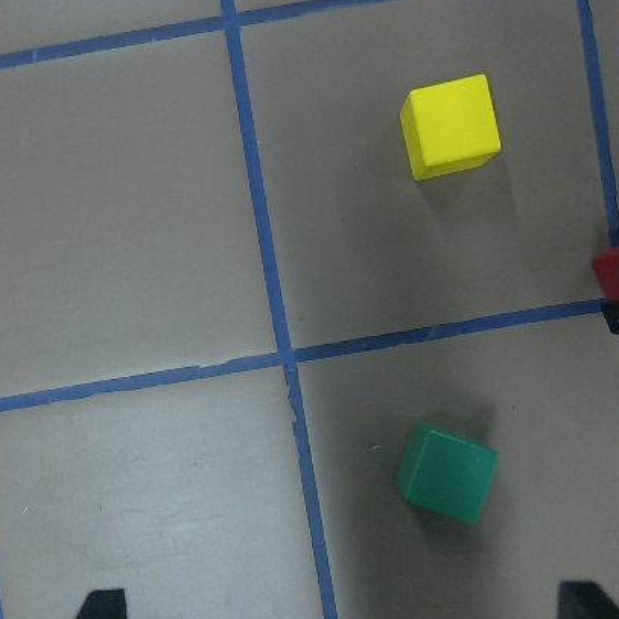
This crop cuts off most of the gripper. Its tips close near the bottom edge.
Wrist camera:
Operator: Nearer to the end effector: the green block located at column 446, row 475 or the yellow block located at column 449, row 123?
Robot: green block
